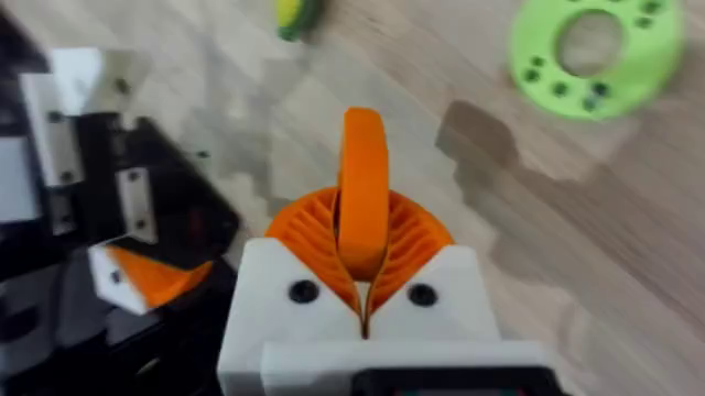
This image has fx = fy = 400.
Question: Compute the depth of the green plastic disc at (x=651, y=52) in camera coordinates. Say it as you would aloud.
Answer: twenty-three centimetres

